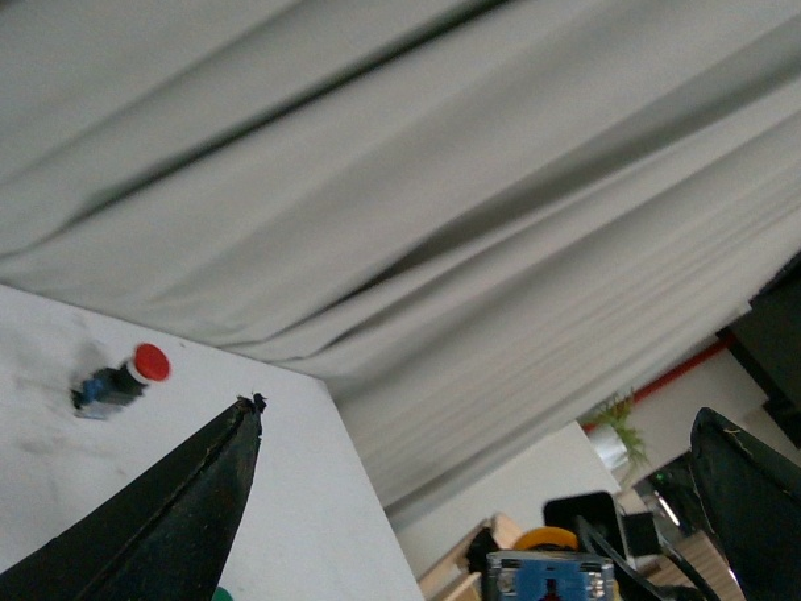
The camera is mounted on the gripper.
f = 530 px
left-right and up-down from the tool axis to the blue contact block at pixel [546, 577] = 0.040m right; 0.132m down.
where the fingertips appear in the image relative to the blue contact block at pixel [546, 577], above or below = Above.
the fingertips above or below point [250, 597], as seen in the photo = Above.
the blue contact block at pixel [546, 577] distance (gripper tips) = 0.145m.
